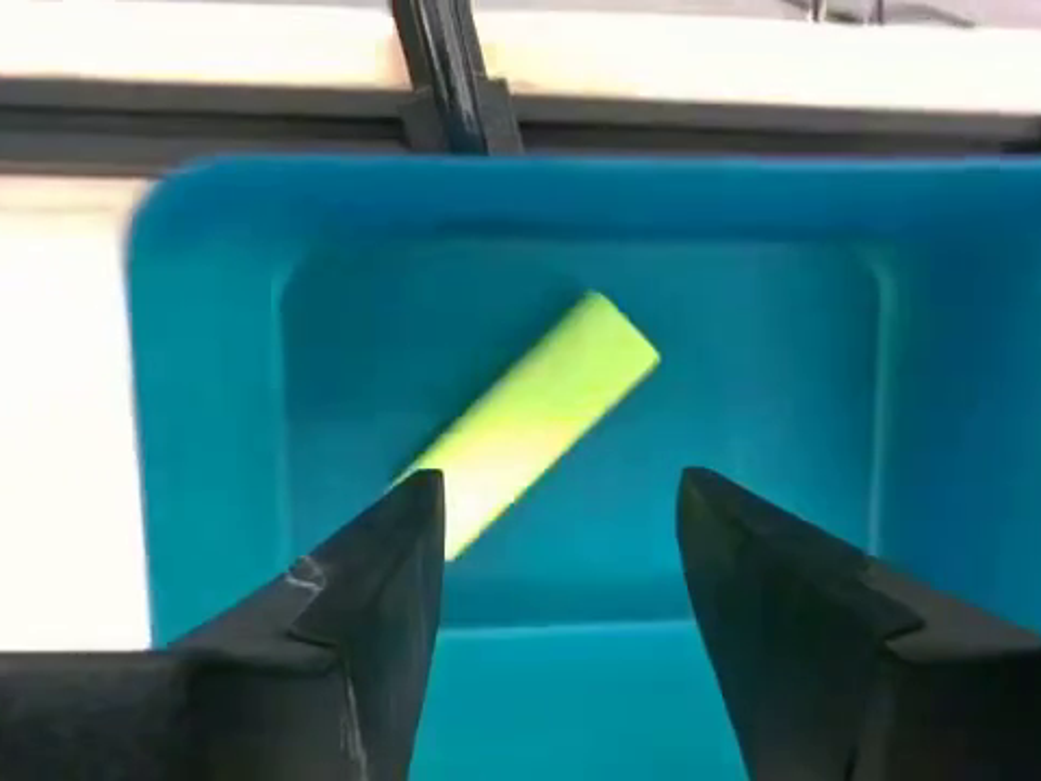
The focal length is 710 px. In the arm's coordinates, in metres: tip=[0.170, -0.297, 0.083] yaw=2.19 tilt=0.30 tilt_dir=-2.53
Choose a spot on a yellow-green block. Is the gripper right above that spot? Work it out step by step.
Yellow-green block: at (536, 417)
Going straight down, the gripper lands at: (550, 441)
Error right in the picture ≈ -0.003 m
Error up in the picture ≈ 0.006 m
Picture right, in the arm's axes = (cos(yaw), sin(yaw)) = (cos(2.19), sin(2.19)) = (-0.580, 0.814)
Picture up, in the arm's axes = (-sin(yaw), cos(yaw)) = (-0.814, -0.580)
Move = error right × picture right + error up × picture up = -0.003 × (-0.580, 0.814) + 0.006 × (-0.814, -0.580) = (-0.003, -0.006) m
Target = tip + move = (0.170, -0.297) + (-0.003, -0.006) = (0.167, -0.303) m
Distance to move = √((-0.003)² + (-0.006)²) = 0.007 m
Lined up (within 0.02 m)? 0.007 < 0.02, so yes
